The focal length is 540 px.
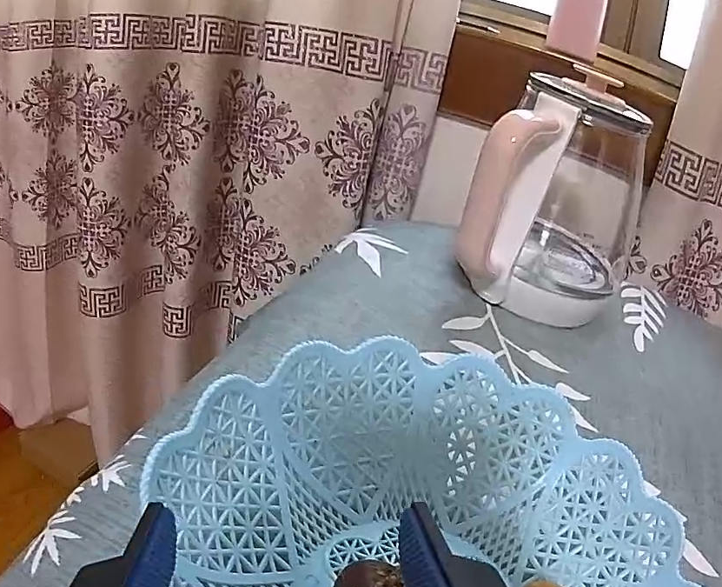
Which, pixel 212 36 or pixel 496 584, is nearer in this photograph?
pixel 496 584

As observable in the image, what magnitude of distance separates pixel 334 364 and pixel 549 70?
515mm

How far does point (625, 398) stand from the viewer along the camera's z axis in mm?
347

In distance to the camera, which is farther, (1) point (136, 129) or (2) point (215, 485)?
(1) point (136, 129)

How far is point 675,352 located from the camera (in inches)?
17.01

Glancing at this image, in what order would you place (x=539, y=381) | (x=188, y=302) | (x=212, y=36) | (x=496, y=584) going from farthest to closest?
(x=188, y=302) > (x=212, y=36) > (x=539, y=381) > (x=496, y=584)

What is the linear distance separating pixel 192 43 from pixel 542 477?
0.589 meters

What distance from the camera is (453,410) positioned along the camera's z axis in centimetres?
23.5

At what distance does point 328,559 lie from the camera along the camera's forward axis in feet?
0.617

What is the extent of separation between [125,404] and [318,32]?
26.21 inches

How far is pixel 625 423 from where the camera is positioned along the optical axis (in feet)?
1.050

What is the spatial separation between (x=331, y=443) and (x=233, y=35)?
55.7 cm

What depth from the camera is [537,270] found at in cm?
41.5

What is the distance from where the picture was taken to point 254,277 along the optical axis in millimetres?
703

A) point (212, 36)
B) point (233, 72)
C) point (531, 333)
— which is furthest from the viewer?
point (233, 72)

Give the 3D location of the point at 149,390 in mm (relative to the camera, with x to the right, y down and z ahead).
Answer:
(-358, 159, 848)

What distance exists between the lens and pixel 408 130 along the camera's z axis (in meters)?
0.614

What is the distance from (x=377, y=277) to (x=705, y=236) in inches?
16.76

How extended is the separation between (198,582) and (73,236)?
0.886 meters

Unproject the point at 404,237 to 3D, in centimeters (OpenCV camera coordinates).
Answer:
(4.1, -5.2, 49.7)

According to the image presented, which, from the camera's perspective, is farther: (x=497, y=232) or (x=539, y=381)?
(x=497, y=232)

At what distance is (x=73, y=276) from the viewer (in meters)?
0.884

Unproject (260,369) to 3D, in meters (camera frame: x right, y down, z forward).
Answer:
(-0.054, 0.040, 0.280)
